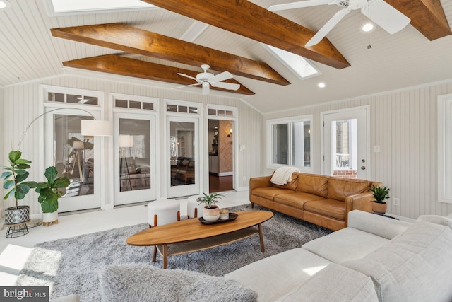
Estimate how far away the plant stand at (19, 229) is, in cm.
344.9
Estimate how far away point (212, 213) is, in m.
2.680
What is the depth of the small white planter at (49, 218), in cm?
376.2
